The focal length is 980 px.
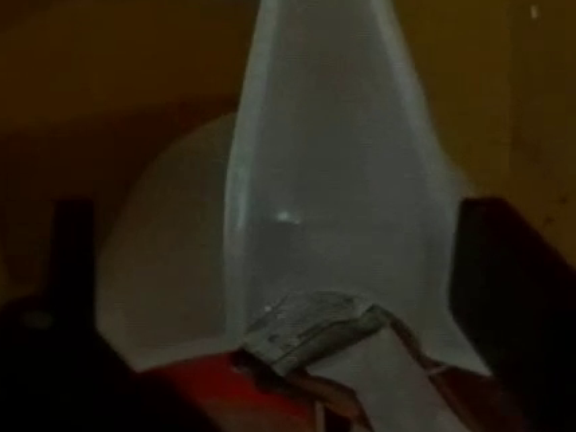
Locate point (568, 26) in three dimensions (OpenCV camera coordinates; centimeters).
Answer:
(6.8, -4.8, 26.0)

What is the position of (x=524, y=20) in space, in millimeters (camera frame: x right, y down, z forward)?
(58, -49, 259)

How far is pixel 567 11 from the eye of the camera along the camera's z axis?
25.8 cm

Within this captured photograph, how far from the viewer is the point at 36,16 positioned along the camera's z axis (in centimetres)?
25.3

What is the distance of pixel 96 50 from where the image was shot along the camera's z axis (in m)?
0.258

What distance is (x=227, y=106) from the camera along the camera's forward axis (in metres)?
0.268

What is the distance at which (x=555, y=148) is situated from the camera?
0.913 feet

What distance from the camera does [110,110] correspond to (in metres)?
0.268

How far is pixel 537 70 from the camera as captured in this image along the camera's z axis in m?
0.266

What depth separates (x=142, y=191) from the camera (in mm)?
276

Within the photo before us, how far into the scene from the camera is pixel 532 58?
0.264 metres
